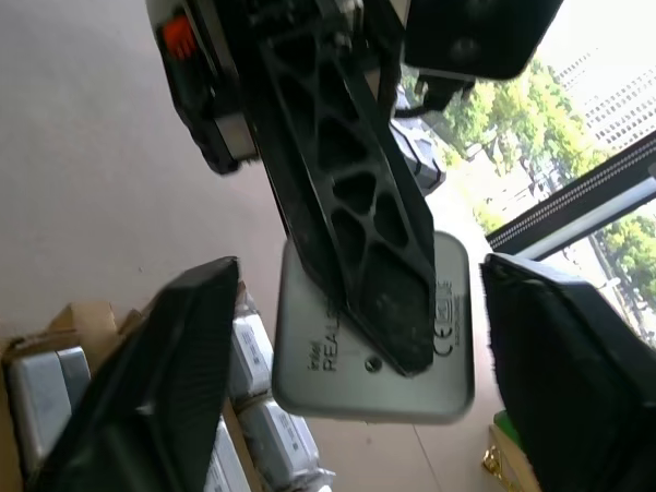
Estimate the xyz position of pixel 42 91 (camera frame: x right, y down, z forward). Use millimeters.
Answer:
(-187, -102, 274)

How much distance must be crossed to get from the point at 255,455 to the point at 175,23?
0.19 metres

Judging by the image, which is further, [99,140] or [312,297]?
[99,140]

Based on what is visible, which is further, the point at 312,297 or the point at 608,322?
the point at 312,297

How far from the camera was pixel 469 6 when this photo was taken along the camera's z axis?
118 millimetres

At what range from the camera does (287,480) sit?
20.4 centimetres

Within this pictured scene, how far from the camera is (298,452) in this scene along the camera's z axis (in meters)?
0.21

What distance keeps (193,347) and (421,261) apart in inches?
1.86

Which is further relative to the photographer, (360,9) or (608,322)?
(360,9)

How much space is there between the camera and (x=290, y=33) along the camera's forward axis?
10.0cm

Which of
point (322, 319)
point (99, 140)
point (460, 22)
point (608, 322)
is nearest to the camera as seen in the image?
point (608, 322)

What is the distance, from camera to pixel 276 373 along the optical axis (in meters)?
0.09

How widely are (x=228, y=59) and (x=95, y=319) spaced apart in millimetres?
142

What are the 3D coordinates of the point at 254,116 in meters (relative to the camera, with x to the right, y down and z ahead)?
(-0.017, -0.029, 0.097)

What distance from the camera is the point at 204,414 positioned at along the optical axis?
78mm

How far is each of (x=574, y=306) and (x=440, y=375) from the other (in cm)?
3.1

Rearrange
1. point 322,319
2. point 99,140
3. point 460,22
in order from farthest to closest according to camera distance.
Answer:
1. point 99,140
2. point 460,22
3. point 322,319

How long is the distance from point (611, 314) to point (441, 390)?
0.04 meters

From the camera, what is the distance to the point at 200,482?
2.96 inches

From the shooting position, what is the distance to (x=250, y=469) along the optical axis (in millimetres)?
198

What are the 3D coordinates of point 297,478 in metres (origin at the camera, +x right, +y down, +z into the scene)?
(-0.014, 0.110, 0.205)

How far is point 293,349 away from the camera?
3.56 inches

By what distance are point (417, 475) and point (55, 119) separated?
13.96 inches
